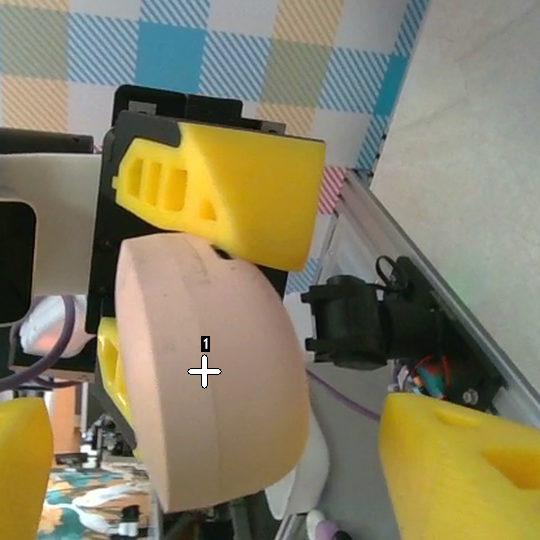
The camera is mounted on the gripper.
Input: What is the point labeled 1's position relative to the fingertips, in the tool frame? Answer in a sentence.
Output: The displacement from the fingertips to the point labeled 1 in the end-effector frame is 2 mm left, 17 mm up and 6 mm back.
